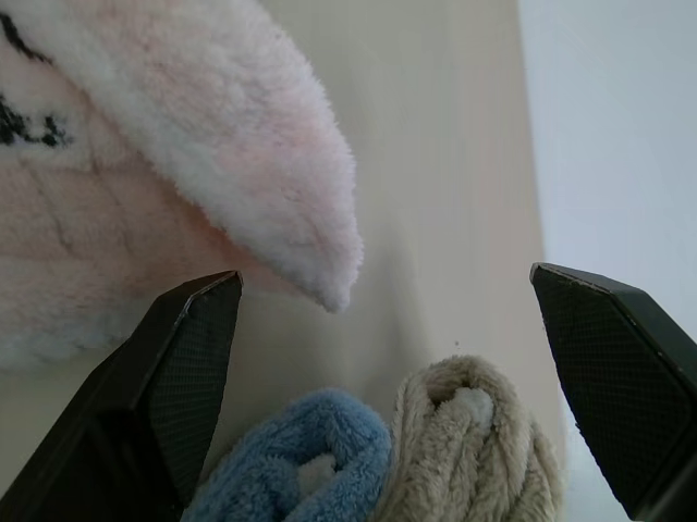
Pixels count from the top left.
- Which of the blue cloth at (x=306, y=457) and pixel (x=32, y=309) is at the front, depth-wise?
- Pixel (x=32, y=309).
- How far from the camera would you say pixel (x=105, y=334) is? Round it.
- 8 cm.
- Pixel (x=163, y=246) or pixel (x=650, y=449): which one is farther away from the camera?
- Pixel (x=163, y=246).
- How far away from the viewer does pixel (x=160, y=347) sit? Round it.
- 6 cm.
